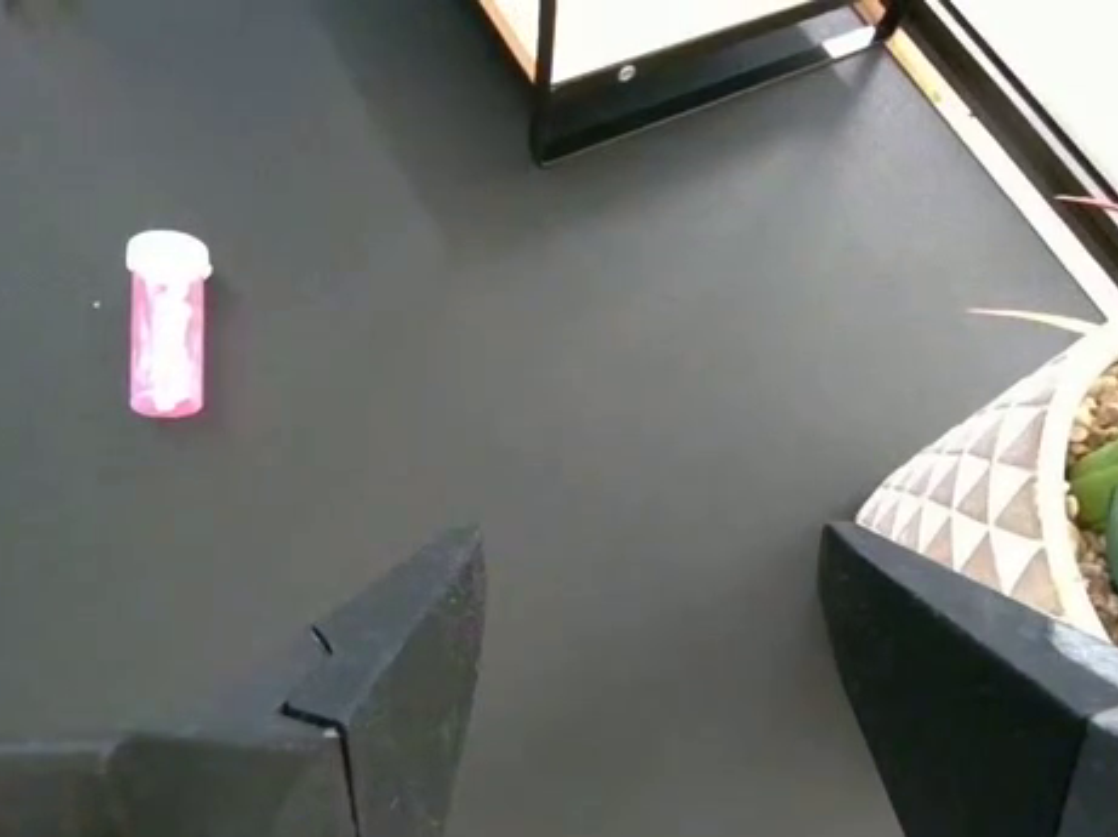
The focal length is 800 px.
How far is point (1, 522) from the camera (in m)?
0.260
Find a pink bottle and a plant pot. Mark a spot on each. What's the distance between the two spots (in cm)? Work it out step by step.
Pink bottle: at (168, 253), depth ≈ 28.0 cm
Plant pot: at (966, 505), depth ≈ 20.3 cm
Difference across the image ≈ 26.0 cm
Depth difference = 28.0 - 20.3 = 7.7 cm
Total distance = √(difference across the image² + depth difference²) = √(26.0² + 7.7²) = 27.1 cm
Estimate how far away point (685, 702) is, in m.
0.267
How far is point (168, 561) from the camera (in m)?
0.262
